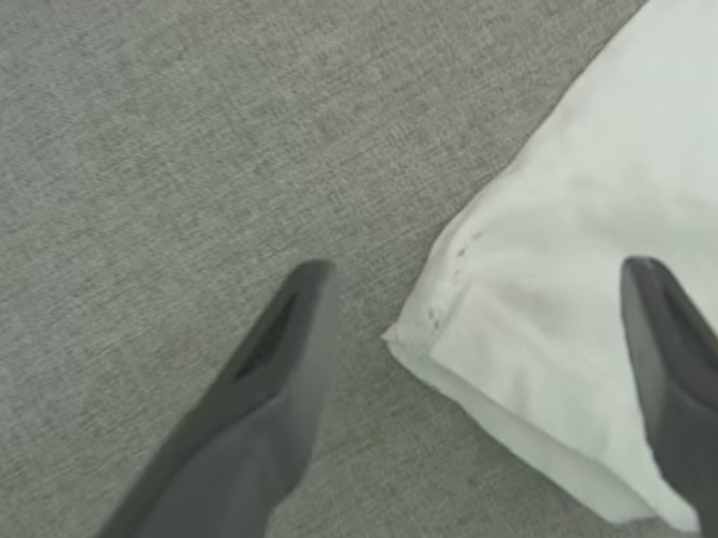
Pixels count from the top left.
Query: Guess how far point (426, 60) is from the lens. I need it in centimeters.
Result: About 15.3 cm
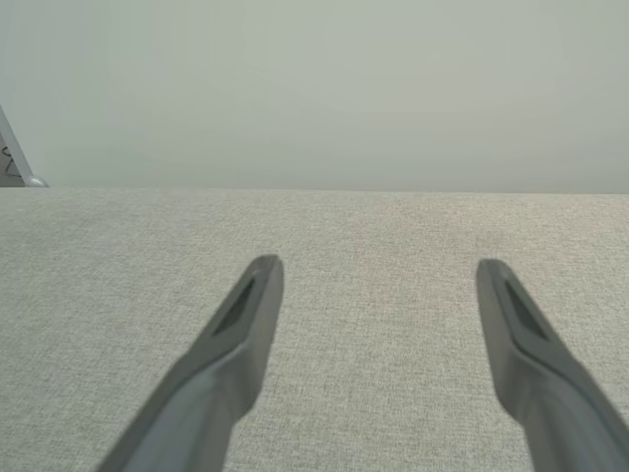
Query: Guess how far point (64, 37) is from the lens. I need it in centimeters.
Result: About 70.2 cm
